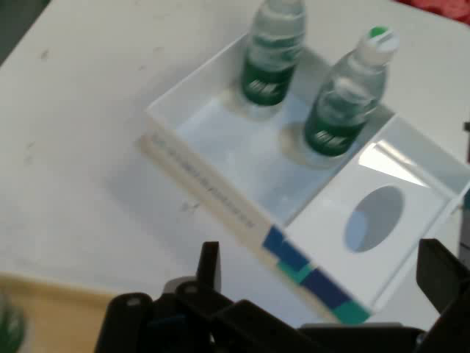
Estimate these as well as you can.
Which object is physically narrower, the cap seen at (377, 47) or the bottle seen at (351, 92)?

The cap.

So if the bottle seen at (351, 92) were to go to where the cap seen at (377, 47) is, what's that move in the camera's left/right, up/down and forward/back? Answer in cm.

1.2 cm to the right, 3.1 cm up, 3.8 cm back.

